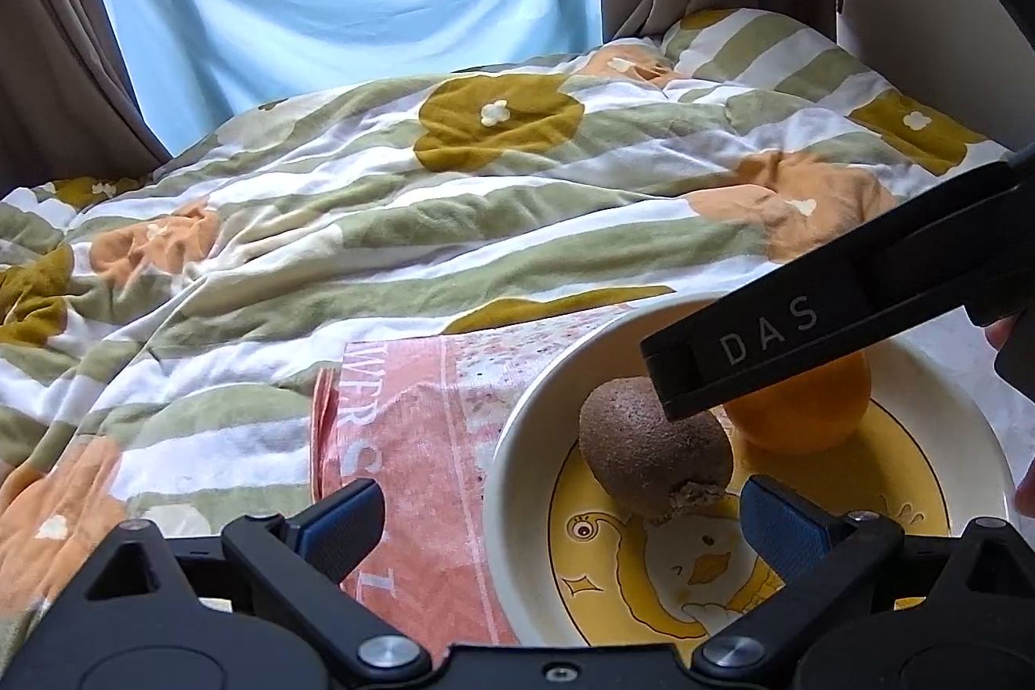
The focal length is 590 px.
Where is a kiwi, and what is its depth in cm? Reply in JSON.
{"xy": [659, 467], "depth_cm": 18.9}
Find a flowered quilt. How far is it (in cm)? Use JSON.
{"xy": [137, 350], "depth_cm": 64.2}
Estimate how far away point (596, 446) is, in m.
0.200
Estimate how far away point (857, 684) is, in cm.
5.1
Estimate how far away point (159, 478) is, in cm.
49.7
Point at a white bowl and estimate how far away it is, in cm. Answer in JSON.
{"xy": [942, 421], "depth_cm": 20.7}
